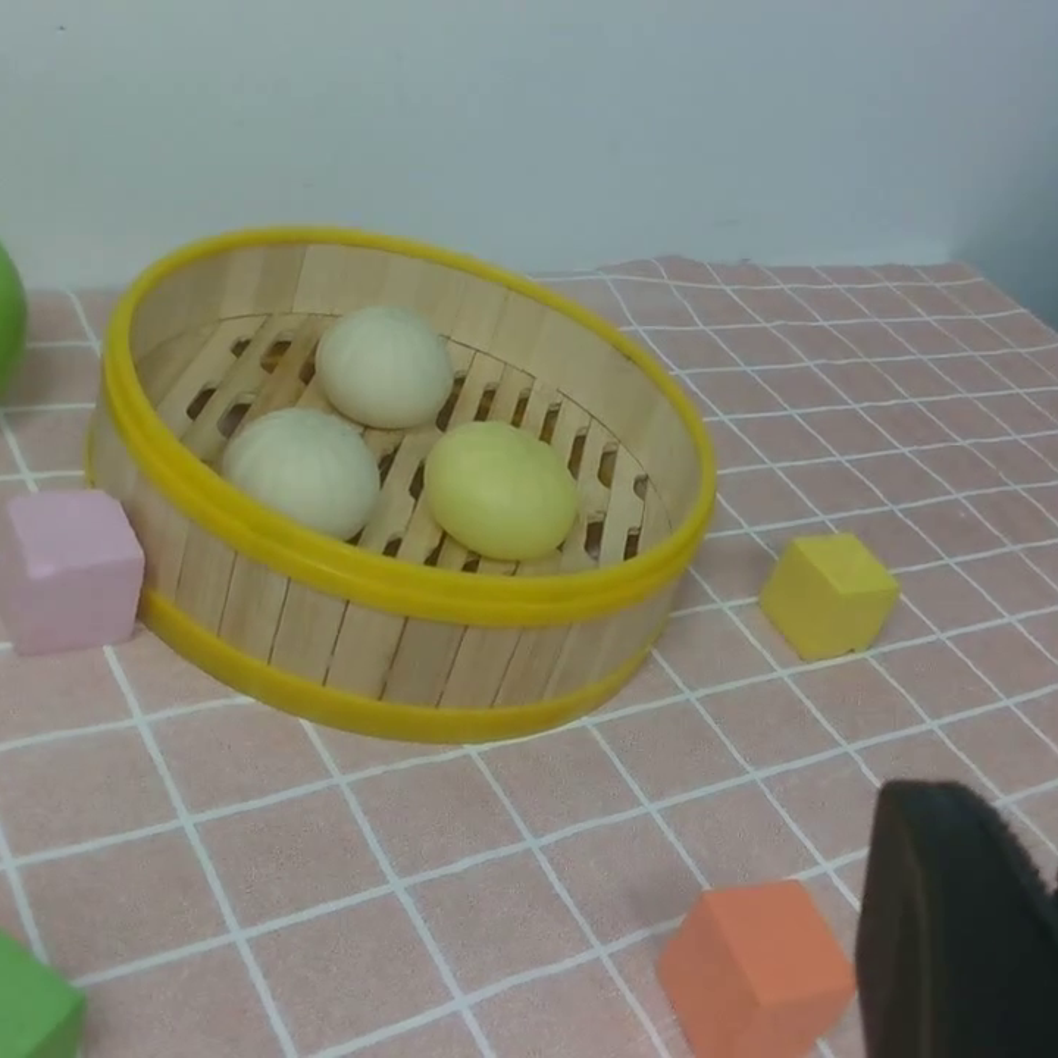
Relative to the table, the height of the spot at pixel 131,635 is 0.0 cm.
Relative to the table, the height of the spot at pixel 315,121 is 8.2 cm.
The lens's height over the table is 30.4 cm.
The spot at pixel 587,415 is 2.8 cm above the table.
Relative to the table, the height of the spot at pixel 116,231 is 2.8 cm.
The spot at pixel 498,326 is 4.1 cm above the table.
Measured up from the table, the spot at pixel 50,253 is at 1.7 cm.
